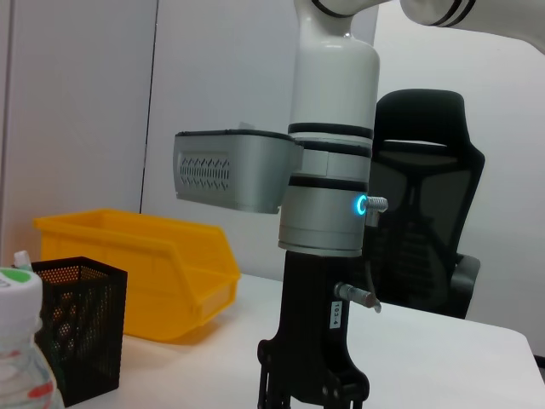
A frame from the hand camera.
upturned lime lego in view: no
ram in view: no
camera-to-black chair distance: 1.88 meters
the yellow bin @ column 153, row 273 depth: 0.58 meters
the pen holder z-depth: 0.44 meters
